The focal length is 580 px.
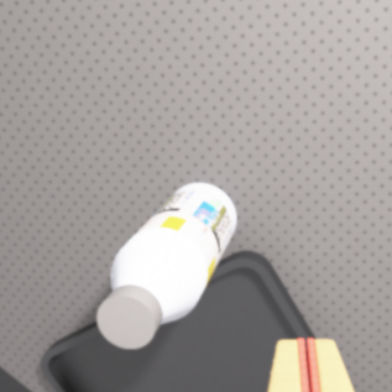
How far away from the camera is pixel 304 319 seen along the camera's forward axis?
1.436 feet

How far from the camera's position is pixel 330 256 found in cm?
41.7

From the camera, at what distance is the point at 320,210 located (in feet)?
1.34

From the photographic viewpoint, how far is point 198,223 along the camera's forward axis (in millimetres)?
362

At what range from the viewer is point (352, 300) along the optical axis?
424mm

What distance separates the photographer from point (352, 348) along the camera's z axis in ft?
1.43

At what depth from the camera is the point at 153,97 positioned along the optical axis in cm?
41.5

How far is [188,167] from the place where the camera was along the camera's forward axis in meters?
0.42
